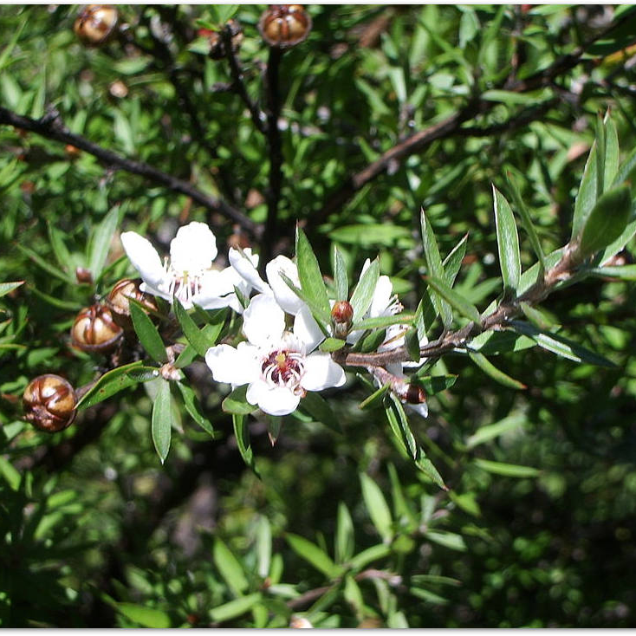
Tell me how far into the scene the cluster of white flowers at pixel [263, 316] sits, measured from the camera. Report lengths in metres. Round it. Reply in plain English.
The range from the camera to the cluster of white flowers at pixel [263, 316] is 0.14 m.
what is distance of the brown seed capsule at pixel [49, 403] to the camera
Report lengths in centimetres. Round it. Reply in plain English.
The range from the camera to the brown seed capsule at pixel [49, 403] is 16 cm.
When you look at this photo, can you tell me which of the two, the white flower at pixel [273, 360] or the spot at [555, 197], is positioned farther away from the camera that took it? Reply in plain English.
Seen from the camera, of the white flower at pixel [273, 360] and the spot at [555, 197] the further one is the spot at [555, 197].
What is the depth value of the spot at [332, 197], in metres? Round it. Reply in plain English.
From the lens, the spot at [332, 197] is about 0.23 m away.
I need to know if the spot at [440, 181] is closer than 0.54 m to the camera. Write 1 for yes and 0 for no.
1
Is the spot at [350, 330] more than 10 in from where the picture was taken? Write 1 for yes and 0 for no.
0
